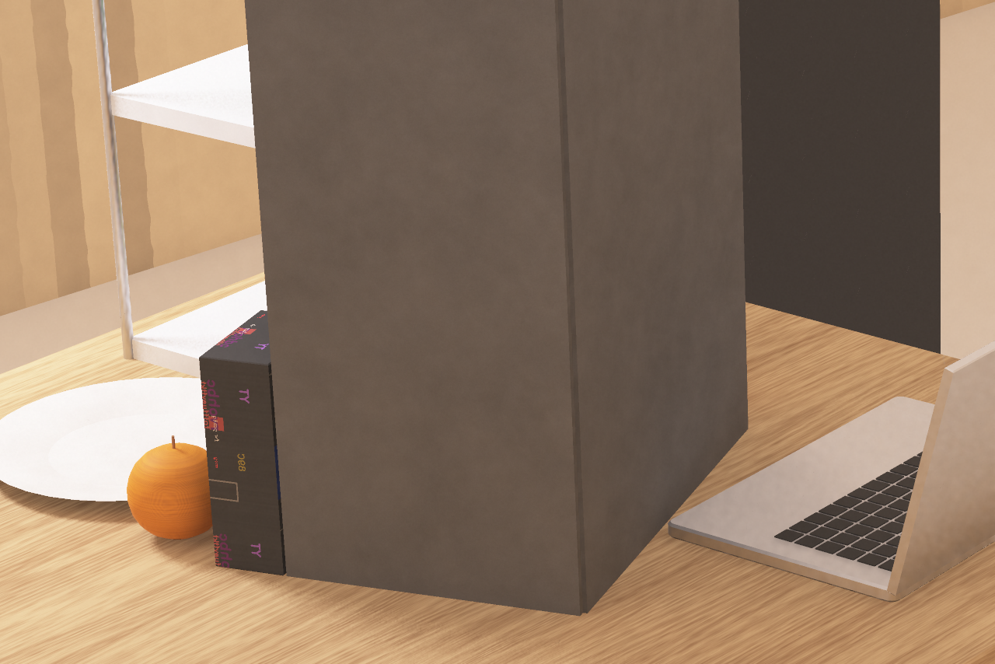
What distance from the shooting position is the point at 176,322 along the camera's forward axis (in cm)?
320.3

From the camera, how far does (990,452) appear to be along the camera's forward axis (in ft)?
8.697

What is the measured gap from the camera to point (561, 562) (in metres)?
2.635

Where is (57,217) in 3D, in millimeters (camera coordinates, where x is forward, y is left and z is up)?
(5731, 696, 182)

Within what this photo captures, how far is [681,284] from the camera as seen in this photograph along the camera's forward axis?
109.12 inches

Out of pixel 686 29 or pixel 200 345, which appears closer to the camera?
pixel 686 29

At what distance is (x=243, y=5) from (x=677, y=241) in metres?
3.201

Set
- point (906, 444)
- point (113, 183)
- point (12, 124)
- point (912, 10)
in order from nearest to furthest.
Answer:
1. point (906, 444)
2. point (113, 183)
3. point (912, 10)
4. point (12, 124)

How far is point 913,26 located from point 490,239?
2248mm

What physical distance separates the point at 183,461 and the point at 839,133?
79.71 inches

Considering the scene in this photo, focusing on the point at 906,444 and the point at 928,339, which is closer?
the point at 906,444

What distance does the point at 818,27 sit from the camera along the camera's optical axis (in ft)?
14.984

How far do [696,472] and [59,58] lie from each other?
9.781 feet

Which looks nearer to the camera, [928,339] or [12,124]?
[928,339]

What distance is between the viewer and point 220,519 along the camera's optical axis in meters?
2.739

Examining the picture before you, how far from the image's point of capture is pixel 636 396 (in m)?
2.701

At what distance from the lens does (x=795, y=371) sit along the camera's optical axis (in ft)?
10.090

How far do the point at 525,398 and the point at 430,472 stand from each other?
0.338 ft

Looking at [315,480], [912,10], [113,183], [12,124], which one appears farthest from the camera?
[12,124]

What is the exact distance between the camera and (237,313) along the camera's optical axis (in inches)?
126.64

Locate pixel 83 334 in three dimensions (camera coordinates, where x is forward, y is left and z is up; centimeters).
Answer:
(560.9, 64.2, -0.4)

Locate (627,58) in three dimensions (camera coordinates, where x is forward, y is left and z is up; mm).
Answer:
(2613, -94, 197)

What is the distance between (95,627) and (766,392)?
0.661 meters
